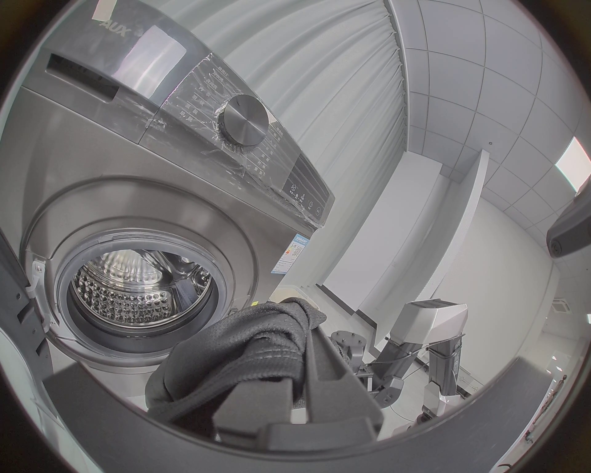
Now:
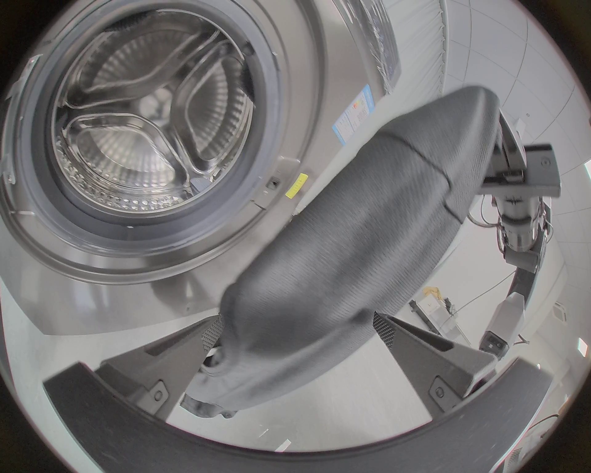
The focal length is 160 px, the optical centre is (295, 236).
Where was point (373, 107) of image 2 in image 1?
[308, 240]
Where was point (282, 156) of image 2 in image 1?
[236, 298]
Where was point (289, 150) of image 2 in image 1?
[240, 293]
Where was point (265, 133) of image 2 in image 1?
[219, 295]
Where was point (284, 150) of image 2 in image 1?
[236, 295]
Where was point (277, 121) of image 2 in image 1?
[226, 288]
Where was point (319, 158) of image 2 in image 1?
[265, 290]
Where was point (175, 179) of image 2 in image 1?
[163, 281]
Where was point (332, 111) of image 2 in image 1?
[267, 265]
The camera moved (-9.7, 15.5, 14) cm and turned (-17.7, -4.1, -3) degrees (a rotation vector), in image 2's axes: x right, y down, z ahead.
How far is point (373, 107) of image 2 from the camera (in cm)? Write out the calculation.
Match in image 1: (308, 240)
Lens distortion: too large to triangulate
Depth by eye ≈ 25.2 cm
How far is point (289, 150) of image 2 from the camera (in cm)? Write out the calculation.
Match in image 1: (240, 293)
Lens distortion: too large to triangulate
Depth by eye ≈ 24.0 cm
